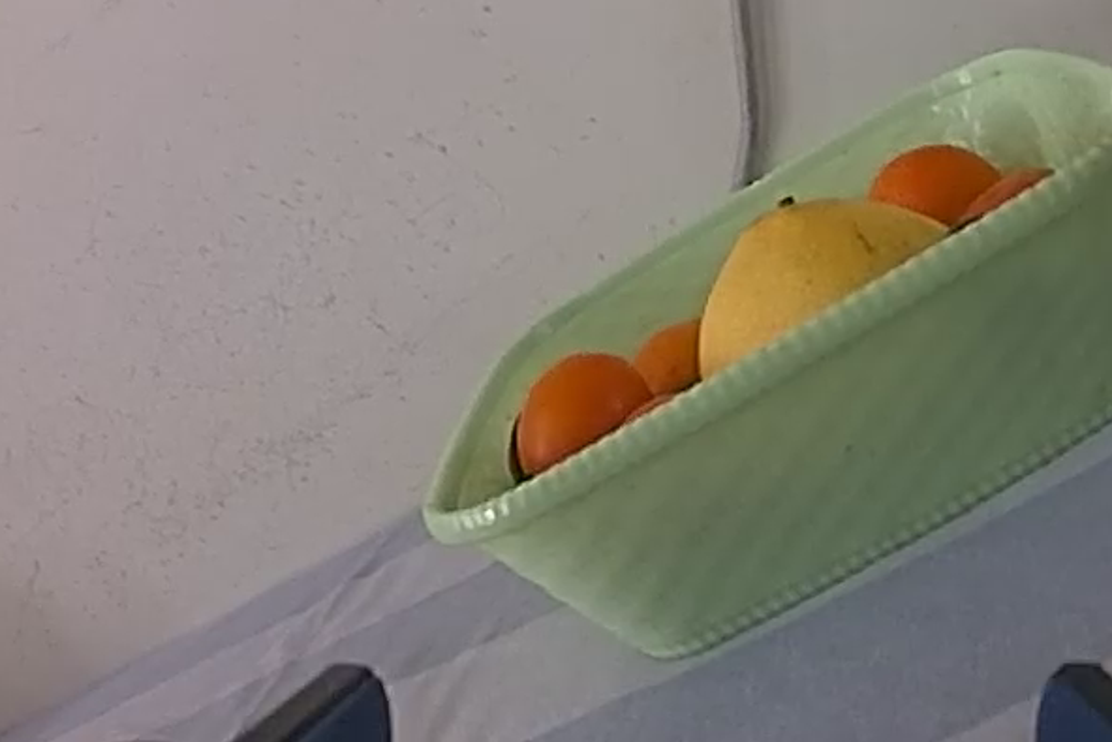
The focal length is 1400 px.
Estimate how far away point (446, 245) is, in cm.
53.0
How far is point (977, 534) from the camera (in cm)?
26.3
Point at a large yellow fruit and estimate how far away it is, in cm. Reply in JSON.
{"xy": [797, 260], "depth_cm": 28.2}
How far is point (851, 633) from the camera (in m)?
0.26
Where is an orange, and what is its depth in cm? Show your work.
Position in the image: (588, 386)
Opposite edges: (513, 441), (632, 366)
Span in pixels = √((632 − 513)² + (441 − 366)²) = 141 px
True span ≈ 3.1 cm
Depth = focal length × true span ÷ span in pixels = 1400 × 3.1 ÷ 141 = 30.8 cm
